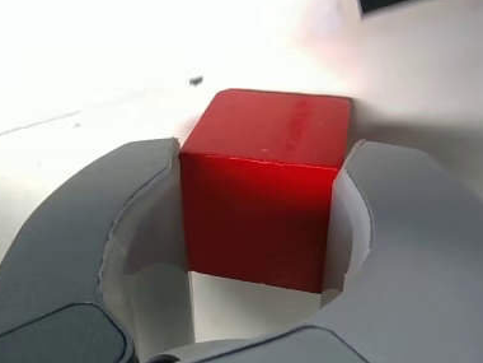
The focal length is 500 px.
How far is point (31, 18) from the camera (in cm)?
16.7
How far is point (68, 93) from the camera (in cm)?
17.8
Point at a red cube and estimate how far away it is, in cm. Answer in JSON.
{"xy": [267, 190], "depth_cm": 11.6}
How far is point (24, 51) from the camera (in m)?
0.175
